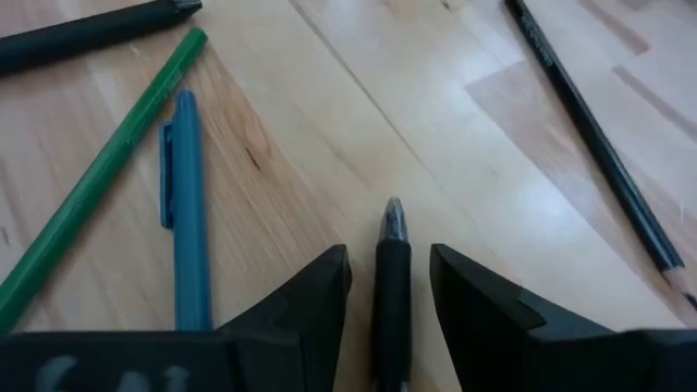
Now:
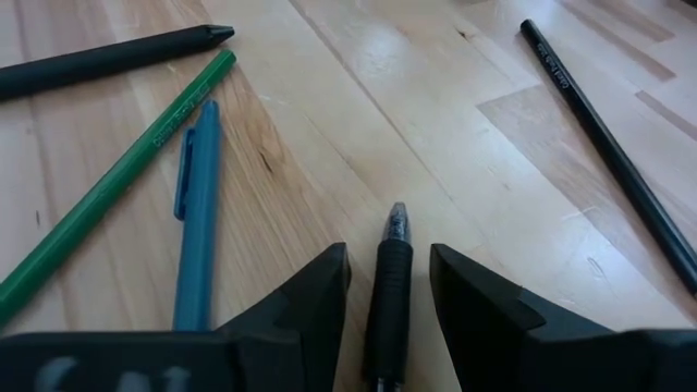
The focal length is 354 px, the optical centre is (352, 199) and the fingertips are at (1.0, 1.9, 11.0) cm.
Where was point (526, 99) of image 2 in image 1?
[511, 78]
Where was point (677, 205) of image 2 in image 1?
[650, 184]
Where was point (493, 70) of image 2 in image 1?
[478, 46]
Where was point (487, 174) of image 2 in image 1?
[475, 161]
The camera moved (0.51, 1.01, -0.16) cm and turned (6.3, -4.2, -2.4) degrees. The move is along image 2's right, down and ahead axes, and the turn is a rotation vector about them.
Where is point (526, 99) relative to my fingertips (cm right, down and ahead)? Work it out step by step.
Match in image 1: (511, 78)
Lens distortion: small
With the camera's turn undone = (511, 78) rotated by (-6.3, 4.2, 2.4) degrees = (542, 124)
Disparity in y = 124 - 99 = 25 px
Pixels from centre = 124 - 199 = -75 px
Depth = (focal length · move down - pixels from centre · move ahead) / disparity = (354 · 1.01 - (-75) · (-0.16)) / 25 = (357.54 - 12) / 25 = 345.54 / 25 = 13.8 cm
Right of the camera = (x - centre x) · depth / focal length = (526 - 352) · 13.8 / 354 = 6.8 cm
Down from the camera = (y - centre y) · depth / focal length = (99 - 199) · 13.8 / 354 = -3.9 cm
From the fingertips = (right, down, depth) - fingertips = (6.8, -3.9, 13.8) - (1.0, 1.9, 11.0) = (5.8, -5.8, 2.8) cm
Would closing now pinch that exact spot? no
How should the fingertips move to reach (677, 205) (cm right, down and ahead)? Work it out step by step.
Match in image 1: (650, 184)
Lens distortion: small
With the camera's turn undone = (650, 184) rotated by (-6.3, 4.2, 2.4) degrees = (698, 237)
Disparity in y = 237 - 205 = 32 px
Pixels from centre = 237 - 199 = 38 px
Depth = (focal length · move down - pixels from centre · move ahead) / disparity = (354 · 1.01 - 38 · (-0.16)) / 32 = (357.54 - (-6.08)) / 32 = 363.62 / 32 = 11.4 cm
Right of the camera ≈ 10.7 cm
Down from the camera ≈ 0.2 cm
From the fingertips = (right, down, depth) - fingertips = (10.7, 0.2, 11.4) - (1.0, 1.9, 11.0) = (9.7, -1.7, 0.4) cm
Would closing now pinch that exact spot? no
